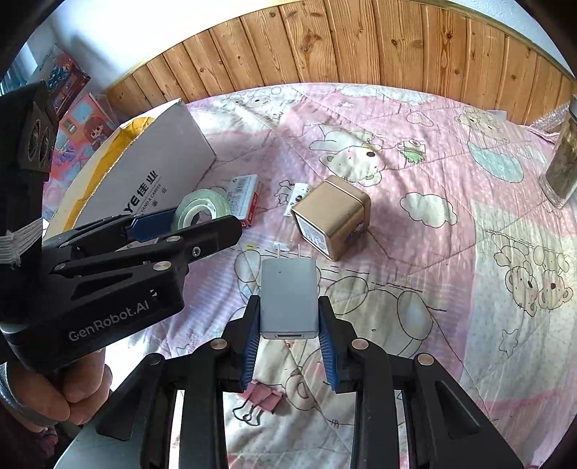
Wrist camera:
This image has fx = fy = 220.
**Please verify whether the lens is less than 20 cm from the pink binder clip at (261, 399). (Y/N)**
Y

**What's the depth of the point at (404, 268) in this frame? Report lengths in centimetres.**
17.6

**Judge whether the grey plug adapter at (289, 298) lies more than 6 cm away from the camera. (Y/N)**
Y

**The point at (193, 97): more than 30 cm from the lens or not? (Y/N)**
Y

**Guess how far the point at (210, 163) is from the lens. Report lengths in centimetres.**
31.6

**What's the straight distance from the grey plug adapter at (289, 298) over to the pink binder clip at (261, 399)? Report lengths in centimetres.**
10.7

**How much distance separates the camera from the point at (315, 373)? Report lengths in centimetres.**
15.4

